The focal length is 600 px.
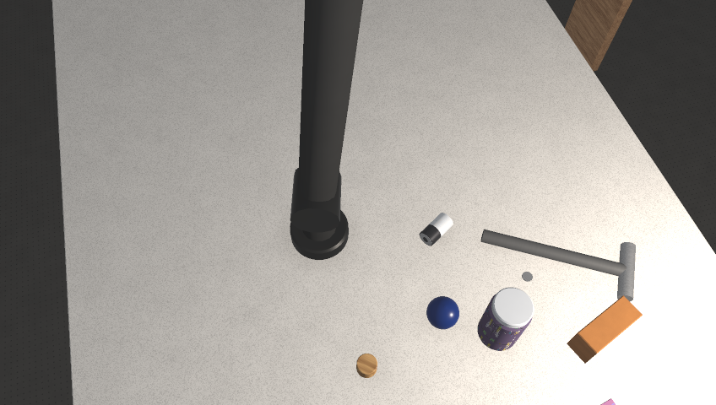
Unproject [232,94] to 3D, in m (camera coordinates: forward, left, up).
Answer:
(1.322, 0.278, 0.240)

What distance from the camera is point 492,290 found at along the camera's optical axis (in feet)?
3.570

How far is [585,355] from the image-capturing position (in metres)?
1.004

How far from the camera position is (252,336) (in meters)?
1.039

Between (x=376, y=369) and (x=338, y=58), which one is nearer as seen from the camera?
(x=338, y=58)

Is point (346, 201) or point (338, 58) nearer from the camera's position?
point (338, 58)

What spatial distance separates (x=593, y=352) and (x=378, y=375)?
354 mm

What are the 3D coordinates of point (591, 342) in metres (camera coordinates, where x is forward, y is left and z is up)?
(0.980, -0.383, -0.229)

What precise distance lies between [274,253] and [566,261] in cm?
54.3

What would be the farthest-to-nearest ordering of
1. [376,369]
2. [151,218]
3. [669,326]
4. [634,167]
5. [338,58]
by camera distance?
[634,167] > [151,218] > [669,326] > [376,369] > [338,58]

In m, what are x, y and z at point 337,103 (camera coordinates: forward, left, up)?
(0.771, 0.027, 0.128)

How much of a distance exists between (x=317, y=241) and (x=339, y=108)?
1.225 feet

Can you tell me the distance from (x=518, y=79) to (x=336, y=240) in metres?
0.589

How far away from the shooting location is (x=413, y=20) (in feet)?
4.751

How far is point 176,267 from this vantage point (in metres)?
1.105

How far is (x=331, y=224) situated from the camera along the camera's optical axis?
3.328ft

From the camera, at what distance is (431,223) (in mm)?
1127

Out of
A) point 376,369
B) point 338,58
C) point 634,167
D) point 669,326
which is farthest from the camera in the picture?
point 634,167

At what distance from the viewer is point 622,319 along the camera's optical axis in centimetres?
100.1

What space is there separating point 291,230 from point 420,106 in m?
0.421

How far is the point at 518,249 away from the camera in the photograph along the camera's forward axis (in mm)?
1114

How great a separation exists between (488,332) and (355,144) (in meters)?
0.483
